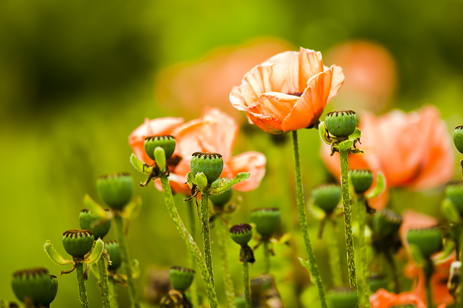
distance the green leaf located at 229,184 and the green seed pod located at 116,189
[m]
approx. 0.088 m

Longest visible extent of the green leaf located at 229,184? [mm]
approx. 29 mm

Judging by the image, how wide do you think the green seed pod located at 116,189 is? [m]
approx. 0.026 m

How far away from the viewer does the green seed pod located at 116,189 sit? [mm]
approx. 452 mm

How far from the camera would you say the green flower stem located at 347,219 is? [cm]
approx. 43.0 cm

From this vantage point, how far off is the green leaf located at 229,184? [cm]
approx. 42.1 cm

